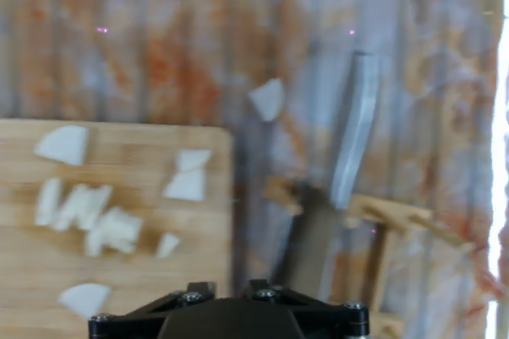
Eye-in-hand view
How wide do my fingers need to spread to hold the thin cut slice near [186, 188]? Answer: Approximately 34 millimeters.
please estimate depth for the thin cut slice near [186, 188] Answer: It's roughly 392 millimeters from the lens.
